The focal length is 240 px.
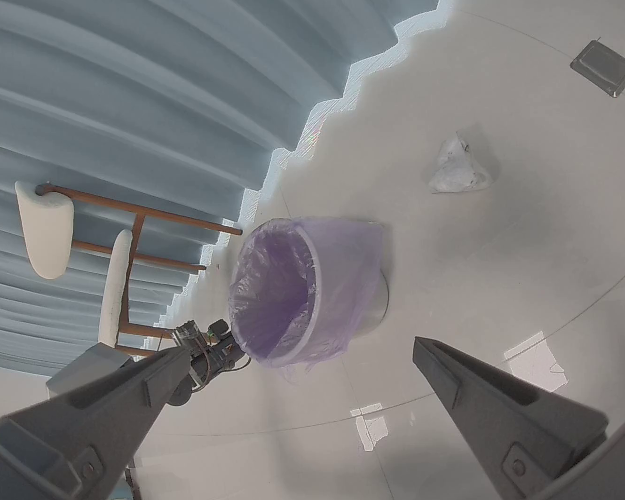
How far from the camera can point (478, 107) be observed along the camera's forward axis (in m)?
0.401

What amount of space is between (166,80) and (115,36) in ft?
0.538

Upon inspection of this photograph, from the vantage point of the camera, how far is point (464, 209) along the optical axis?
1.340ft

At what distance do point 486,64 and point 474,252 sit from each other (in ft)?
1.409

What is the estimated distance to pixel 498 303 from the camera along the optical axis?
1.128ft

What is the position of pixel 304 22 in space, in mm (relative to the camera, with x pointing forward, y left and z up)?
(491, 16, 607)

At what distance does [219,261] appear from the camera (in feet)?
3.423

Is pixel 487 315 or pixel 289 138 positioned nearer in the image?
pixel 487 315

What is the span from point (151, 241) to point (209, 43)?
31.25 inches

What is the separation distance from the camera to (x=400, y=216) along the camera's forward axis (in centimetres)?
50.0

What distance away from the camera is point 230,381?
0.818 metres

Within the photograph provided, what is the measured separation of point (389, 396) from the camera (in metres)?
0.438

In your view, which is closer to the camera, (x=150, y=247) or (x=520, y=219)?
(x=520, y=219)

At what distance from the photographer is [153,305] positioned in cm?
126.3

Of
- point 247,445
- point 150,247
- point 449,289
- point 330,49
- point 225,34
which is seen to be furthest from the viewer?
point 150,247

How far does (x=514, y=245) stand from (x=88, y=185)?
1.068 metres

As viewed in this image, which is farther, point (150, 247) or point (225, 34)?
point (150, 247)

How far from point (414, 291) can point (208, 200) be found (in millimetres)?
733

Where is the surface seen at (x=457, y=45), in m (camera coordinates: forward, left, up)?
(0.435, -0.375, 0.504)

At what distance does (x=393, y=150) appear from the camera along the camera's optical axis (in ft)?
1.758

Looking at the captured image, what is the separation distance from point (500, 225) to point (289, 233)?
36.1cm

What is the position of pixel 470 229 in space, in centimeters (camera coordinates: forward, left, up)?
(39.6, -28.7, 3.2)

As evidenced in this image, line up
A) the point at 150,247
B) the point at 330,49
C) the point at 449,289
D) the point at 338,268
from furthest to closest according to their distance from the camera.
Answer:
the point at 150,247, the point at 330,49, the point at 449,289, the point at 338,268
